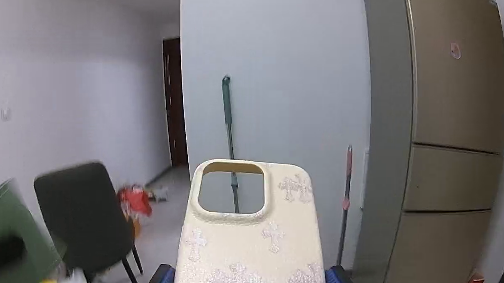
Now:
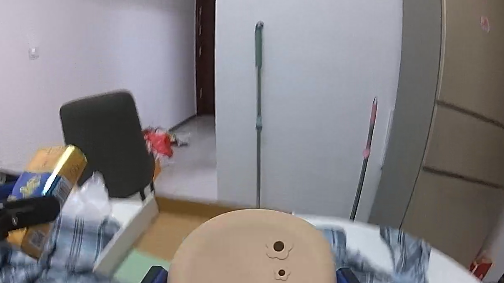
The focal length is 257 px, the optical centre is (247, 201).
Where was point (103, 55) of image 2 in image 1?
[74, 114]
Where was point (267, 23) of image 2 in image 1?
[234, 76]
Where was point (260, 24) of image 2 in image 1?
[227, 78]
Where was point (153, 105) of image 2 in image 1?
[128, 161]
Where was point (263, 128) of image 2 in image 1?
[239, 186]
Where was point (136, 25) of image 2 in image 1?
[105, 79]
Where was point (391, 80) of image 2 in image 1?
[363, 120]
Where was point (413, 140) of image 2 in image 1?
[392, 182]
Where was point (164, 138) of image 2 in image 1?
[142, 196]
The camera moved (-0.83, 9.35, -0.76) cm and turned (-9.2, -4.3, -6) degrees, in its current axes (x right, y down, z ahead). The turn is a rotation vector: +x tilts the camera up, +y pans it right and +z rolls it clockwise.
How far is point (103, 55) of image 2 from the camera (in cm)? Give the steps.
Match in image 1: (74, 114)
Lens distortion: too large to triangulate
Depth: about 174.9 cm
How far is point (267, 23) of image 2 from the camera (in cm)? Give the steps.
Match in image 1: (234, 76)
Lens distortion: too large to triangulate
Depth: about 103.2 cm
